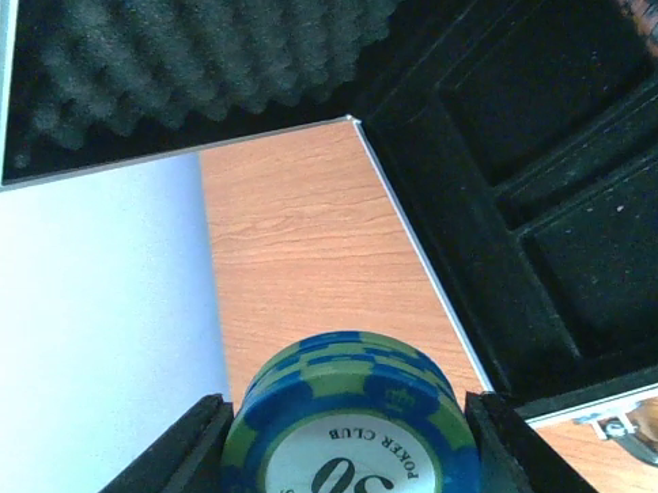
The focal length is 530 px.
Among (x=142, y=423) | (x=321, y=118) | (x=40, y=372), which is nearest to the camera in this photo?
(x=321, y=118)

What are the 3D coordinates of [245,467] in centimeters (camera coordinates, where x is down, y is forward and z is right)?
(3.2, 7.8, -1.2)

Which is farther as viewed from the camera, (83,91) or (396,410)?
(83,91)

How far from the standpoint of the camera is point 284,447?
3.04 inches

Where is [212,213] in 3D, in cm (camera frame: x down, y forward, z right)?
(-3.5, 57.5, -12.4)

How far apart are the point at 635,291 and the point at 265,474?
0.722 feet

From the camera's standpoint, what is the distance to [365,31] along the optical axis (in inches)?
10.77

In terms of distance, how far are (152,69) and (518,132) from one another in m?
0.180

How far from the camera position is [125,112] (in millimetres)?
227

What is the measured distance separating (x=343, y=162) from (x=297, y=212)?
75mm

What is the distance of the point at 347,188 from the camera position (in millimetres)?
400

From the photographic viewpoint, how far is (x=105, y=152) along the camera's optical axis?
23.3 cm

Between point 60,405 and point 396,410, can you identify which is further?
point 60,405

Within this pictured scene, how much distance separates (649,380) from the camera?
0.218m

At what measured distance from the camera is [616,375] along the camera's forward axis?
23.4 centimetres

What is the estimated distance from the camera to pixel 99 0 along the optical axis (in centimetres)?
16.8

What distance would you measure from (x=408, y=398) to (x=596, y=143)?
0.704 ft

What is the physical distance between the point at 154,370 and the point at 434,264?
1.373 feet

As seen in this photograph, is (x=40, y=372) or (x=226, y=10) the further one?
(x=40, y=372)

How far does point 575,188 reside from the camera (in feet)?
0.835

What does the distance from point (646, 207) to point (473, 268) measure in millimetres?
96

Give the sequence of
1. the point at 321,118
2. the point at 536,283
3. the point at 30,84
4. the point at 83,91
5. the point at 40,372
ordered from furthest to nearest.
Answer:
the point at 40,372
the point at 321,118
the point at 536,283
the point at 83,91
the point at 30,84

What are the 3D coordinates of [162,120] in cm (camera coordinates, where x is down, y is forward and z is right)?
(-5.9, 24.7, -7.7)
